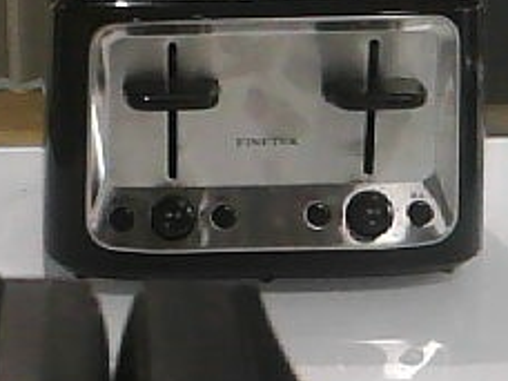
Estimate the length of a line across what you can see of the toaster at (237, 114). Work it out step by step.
True span: about 24.8 cm
Endpoints: (47, 114), (480, 114)
Apparent span = 480 - 47 = 433 px
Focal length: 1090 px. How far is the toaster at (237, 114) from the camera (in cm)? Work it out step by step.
Distance from the camera = focal length * true span / apparent span = 1090 * 24.8 / 433 = 62.4 cm
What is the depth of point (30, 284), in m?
0.115
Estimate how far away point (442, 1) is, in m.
0.611
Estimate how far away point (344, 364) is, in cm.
55.8
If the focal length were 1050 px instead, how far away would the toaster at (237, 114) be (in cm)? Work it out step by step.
Distance from the camera = focal length * true span / apparent span = 1050 * 24.8 / 433 = 60.1 cm
